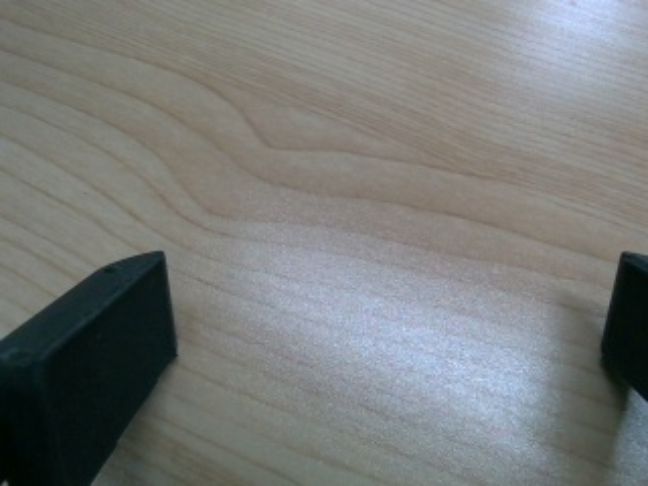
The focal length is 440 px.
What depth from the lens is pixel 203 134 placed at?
0.13m

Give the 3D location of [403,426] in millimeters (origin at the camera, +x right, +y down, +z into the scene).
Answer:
(17, 38, 91)

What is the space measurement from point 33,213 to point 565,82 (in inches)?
6.05

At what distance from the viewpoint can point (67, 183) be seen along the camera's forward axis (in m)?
0.12

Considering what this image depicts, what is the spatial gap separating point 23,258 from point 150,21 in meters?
0.09

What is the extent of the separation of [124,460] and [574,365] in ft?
0.32

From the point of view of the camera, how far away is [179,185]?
11.9cm

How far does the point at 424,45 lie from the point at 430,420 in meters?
0.11

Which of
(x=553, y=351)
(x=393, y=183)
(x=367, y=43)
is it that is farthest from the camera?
(x=367, y=43)

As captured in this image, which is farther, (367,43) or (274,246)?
(367,43)

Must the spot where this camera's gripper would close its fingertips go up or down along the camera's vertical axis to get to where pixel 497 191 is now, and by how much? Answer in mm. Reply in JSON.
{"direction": "up", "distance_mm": 20}

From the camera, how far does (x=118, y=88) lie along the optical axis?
135 mm

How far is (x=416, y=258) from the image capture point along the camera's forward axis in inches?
4.19

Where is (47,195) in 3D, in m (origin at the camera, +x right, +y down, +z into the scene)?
(-0.073, -0.013, 0.120)

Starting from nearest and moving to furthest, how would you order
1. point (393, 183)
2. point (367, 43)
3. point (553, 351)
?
1. point (553, 351)
2. point (393, 183)
3. point (367, 43)

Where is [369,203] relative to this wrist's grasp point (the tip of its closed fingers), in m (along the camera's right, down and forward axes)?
(-0.003, -0.017, 0.002)

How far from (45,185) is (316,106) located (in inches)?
3.02

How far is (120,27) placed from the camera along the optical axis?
0.15 meters

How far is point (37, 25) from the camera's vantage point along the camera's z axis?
14.9 cm

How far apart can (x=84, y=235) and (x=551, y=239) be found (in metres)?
0.12

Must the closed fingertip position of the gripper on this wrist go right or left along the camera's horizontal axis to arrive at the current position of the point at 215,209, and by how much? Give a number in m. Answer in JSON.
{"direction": "left", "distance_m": 0.043}

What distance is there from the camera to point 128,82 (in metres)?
0.14

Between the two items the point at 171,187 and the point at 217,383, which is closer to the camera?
the point at 217,383

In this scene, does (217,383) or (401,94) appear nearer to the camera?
(217,383)

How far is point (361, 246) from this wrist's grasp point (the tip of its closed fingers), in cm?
0.9

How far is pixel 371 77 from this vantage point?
0.433ft

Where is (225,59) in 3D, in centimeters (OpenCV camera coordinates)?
(-3.0, -5.7, 13.8)
